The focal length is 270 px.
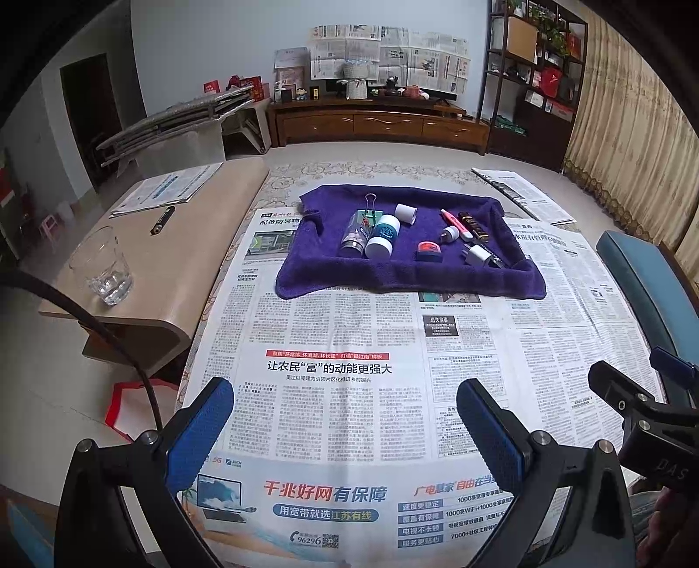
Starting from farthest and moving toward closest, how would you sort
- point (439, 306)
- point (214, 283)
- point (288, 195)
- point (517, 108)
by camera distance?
point (517, 108)
point (288, 195)
point (214, 283)
point (439, 306)

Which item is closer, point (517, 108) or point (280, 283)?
point (280, 283)

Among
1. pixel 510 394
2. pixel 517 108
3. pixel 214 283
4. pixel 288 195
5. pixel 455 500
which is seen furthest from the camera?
pixel 517 108

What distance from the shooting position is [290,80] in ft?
5.491

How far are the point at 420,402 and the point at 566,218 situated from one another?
0.628 meters

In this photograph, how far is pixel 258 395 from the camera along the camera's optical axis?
0.830 feet

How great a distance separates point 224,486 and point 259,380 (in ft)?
0.388

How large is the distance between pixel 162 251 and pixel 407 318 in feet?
1.197

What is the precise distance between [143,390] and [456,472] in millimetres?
577

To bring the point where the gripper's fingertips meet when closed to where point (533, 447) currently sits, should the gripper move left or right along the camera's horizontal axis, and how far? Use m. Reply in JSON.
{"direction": "right", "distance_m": 0.057}

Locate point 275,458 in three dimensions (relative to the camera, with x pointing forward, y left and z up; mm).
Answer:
(213, 64, -143)

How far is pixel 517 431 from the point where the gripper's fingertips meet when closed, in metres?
0.085

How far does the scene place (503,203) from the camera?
502 mm

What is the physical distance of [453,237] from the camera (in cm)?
38.0

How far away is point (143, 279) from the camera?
0.986 feet

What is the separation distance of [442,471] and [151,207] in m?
0.650

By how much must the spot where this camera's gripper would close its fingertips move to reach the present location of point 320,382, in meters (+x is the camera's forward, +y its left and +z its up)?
(0.132, 0.025, -0.045)

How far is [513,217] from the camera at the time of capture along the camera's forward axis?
1.533 ft

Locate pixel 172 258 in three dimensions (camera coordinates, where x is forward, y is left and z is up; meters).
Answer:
(0.325, 0.249, 0.065)

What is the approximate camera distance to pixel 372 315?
1.028 ft

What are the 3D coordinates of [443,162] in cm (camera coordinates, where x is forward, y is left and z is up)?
(166.8, -71.6, 103.1)

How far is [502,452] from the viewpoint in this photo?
0.216 ft

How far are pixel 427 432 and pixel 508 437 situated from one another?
18.3cm

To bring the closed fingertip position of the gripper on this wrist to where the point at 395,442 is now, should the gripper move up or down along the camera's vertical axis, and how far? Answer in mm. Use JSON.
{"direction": "down", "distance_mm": 93}

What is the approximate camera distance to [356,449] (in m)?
0.220

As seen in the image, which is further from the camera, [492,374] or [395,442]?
[492,374]

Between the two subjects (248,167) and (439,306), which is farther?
(248,167)
